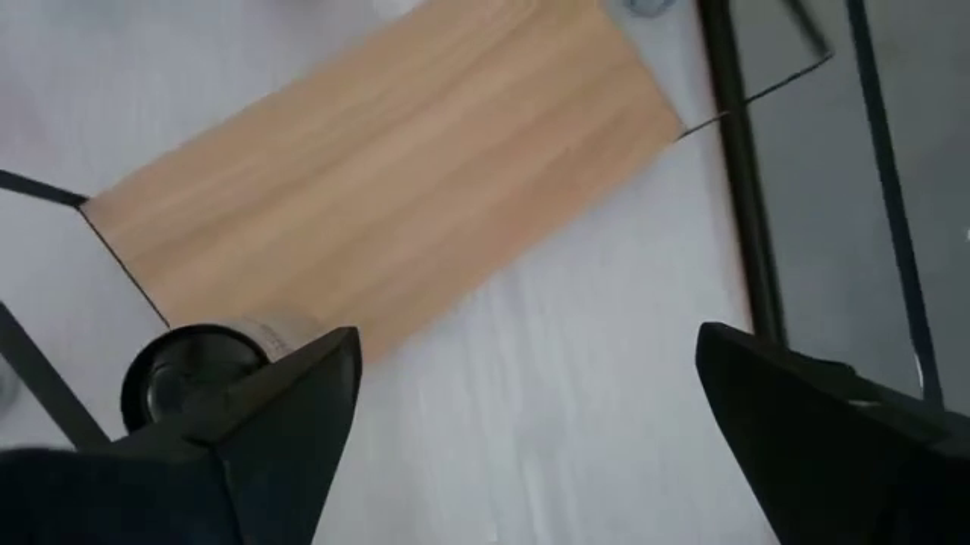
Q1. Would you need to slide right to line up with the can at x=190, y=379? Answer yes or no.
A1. no

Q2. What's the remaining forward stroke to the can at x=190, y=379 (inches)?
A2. 2.6 in

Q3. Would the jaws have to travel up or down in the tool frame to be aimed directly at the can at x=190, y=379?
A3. down

